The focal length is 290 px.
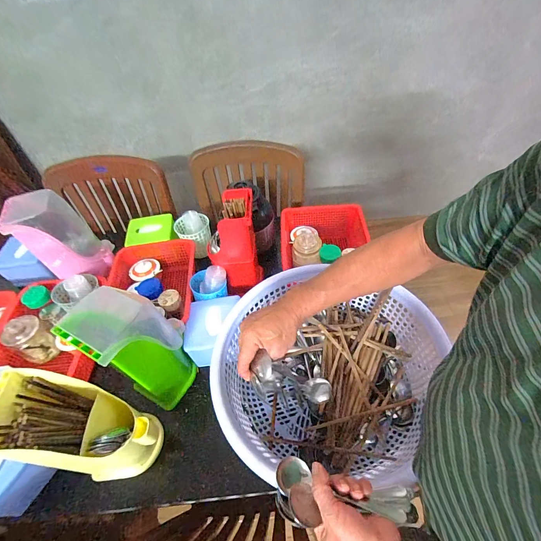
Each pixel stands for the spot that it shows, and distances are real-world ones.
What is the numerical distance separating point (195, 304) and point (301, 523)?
481mm

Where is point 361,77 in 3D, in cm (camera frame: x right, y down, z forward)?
(39.8, -82.5, 127.4)

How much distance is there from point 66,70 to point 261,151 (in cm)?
96.1

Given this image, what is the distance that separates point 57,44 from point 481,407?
167.6 cm

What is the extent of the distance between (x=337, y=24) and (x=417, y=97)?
478mm

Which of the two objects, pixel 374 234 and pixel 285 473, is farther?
pixel 374 234

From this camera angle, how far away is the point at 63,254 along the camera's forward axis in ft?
2.461

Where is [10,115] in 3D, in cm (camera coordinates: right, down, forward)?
(-110.0, -65.6, 135.4)

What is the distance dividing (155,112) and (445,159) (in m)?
1.514

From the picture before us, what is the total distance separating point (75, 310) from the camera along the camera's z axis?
490 millimetres

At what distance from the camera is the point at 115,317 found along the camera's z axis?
53.2cm

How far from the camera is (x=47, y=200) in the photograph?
0.724 metres

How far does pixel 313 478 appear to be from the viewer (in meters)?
0.361

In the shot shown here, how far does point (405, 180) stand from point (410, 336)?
4.325 feet

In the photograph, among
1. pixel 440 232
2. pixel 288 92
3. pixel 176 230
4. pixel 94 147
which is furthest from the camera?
pixel 94 147

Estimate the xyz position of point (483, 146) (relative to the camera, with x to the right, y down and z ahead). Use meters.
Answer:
(1.084, -0.627, 1.448)

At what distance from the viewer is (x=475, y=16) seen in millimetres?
1111

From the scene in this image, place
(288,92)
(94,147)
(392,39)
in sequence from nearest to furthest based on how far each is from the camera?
(392,39)
(288,92)
(94,147)

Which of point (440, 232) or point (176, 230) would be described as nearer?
point (440, 232)

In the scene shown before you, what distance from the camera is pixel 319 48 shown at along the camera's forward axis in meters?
1.227

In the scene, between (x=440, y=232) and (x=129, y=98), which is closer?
(x=440, y=232)

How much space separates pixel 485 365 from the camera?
26.4 cm

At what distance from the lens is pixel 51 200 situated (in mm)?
729
